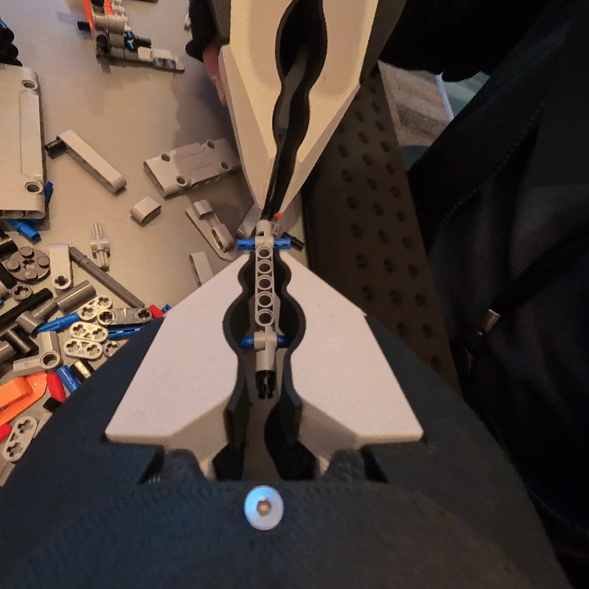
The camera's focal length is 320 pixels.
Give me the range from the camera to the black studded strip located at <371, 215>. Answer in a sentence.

Relative to the camera, the black studded strip located at <371, 215> sits at a depth of 22.7 centimetres.

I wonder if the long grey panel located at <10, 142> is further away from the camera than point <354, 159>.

No.

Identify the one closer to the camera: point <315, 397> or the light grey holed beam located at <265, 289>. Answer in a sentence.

From the camera's viewpoint, the closer of point <315, 397> and the light grey holed beam located at <265, 289> is point <315, 397>.

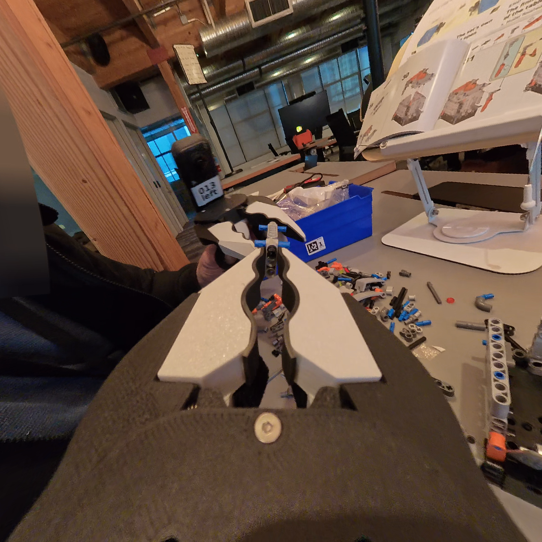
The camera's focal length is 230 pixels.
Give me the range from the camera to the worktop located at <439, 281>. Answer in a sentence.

Relative to the camera, the worktop located at <439, 281> sits at a depth of 32.4 centimetres.

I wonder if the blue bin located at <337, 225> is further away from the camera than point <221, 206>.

Yes.

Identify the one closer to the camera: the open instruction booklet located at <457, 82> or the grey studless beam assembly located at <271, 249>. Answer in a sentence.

From the camera's viewpoint, the closer of the open instruction booklet located at <457, 82> and the grey studless beam assembly located at <271, 249> is the grey studless beam assembly.

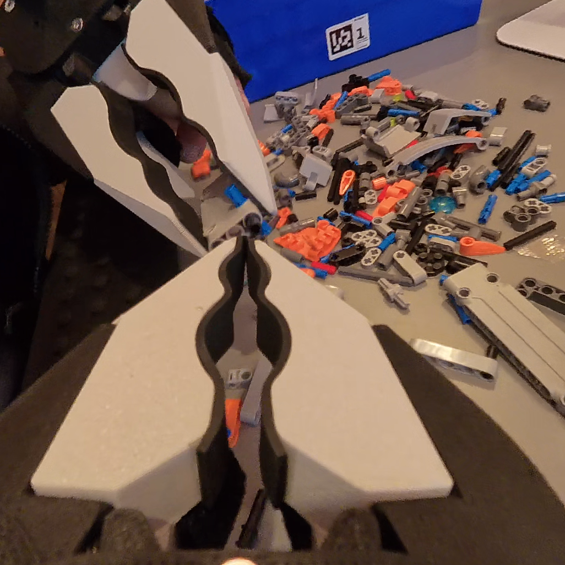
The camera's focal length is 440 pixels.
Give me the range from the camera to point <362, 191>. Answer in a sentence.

Relative to the camera, point <362, 191> sits at a depth of 31.5 centimetres.

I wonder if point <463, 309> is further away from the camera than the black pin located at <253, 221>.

Yes.

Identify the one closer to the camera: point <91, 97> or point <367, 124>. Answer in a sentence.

From the camera's viewpoint, the closer of point <91, 97> and point <367, 124> is point <91, 97>.

